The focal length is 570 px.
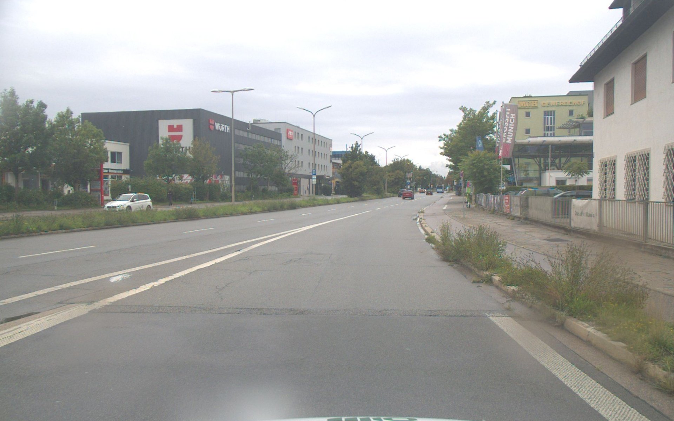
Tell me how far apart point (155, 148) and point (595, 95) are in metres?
52.6

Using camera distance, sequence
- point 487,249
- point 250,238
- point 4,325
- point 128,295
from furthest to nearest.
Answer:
1. point 250,238
2. point 487,249
3. point 128,295
4. point 4,325

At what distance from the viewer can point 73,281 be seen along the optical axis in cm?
1026

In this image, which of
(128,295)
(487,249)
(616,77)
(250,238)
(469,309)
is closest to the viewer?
(469,309)

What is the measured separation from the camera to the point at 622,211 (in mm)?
15659

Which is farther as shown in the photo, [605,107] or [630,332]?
[605,107]

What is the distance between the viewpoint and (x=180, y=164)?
66.3 metres

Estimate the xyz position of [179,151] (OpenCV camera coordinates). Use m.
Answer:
(-19.18, -6.26, 66.61)

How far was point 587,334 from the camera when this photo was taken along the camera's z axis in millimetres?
6585

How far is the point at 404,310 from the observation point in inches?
309

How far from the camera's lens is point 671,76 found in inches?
643

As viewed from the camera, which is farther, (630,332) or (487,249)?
(487,249)

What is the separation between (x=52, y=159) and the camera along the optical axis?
156 ft

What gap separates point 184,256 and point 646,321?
11.1 metres

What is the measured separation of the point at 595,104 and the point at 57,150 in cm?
4188

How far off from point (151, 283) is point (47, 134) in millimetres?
38973

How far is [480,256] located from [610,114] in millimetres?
13891

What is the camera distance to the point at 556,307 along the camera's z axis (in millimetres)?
7623

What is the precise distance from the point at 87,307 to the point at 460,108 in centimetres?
6795

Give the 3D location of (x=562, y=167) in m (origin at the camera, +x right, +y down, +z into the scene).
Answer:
(23.19, -4.03, 59.88)

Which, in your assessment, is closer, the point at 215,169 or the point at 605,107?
the point at 605,107

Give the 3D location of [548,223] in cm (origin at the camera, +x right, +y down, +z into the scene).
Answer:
(826, 62, 2276)

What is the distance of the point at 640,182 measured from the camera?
62.1 feet
